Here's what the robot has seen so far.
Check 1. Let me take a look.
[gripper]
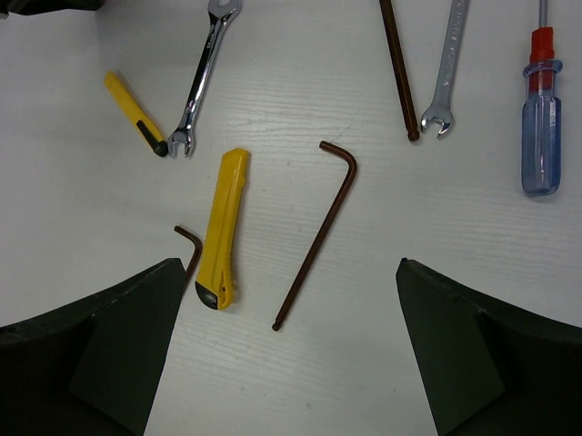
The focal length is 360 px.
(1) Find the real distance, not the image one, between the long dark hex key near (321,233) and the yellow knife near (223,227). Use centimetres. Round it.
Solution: 8
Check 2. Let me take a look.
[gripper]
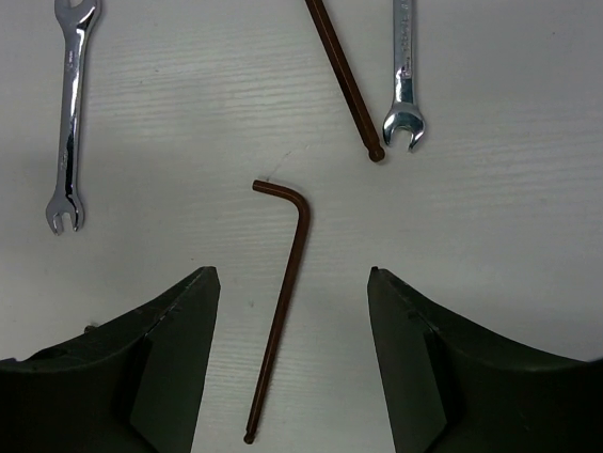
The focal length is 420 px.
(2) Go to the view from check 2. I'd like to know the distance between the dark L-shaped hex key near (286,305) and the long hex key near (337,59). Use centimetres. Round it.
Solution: 13
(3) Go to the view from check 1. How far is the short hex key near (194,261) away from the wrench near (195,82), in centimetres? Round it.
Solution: 15
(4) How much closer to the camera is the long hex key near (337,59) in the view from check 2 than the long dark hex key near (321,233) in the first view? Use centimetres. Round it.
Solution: 6
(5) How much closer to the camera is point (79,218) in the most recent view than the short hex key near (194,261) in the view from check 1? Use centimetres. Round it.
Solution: 5
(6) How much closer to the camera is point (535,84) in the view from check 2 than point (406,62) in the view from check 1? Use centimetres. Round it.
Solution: 6
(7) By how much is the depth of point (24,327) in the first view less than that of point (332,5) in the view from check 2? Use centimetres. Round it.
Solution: 13
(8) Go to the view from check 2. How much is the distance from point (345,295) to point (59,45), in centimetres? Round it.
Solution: 22
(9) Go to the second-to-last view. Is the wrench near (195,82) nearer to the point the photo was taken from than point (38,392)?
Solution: No
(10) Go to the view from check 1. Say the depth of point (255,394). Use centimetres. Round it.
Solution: 27
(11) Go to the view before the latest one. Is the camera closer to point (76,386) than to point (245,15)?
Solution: Yes
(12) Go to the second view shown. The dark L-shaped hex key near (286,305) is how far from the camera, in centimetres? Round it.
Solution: 22
